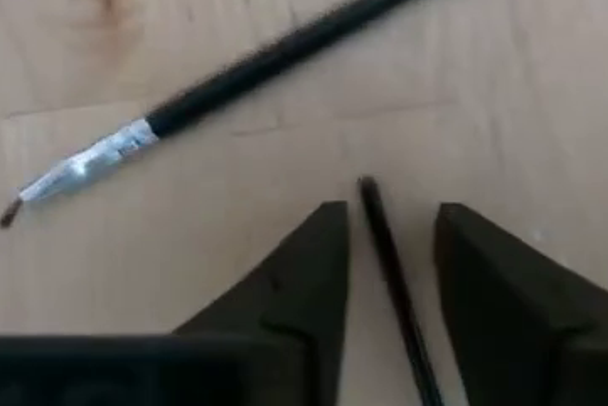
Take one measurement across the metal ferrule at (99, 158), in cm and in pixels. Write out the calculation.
True size ≈ 2.8 cm
Opposite edges: (23, 201), (150, 130)
Apparent size = sqrt((150 - 23)^2 + (201 - 130)^2) = 145 px
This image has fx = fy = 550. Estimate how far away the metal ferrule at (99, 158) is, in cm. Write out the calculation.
Distance = focal length * true size / apparent size = 550 * 2.8 / 145 = 10.6 cm
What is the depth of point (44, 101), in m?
0.10
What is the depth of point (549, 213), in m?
0.10
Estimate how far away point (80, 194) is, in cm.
10.3
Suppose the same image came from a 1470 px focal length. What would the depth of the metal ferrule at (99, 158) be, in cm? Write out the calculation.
Distance = focal length * true size / apparent size = 1470 * 2.8 / 145 = 28.4 cm
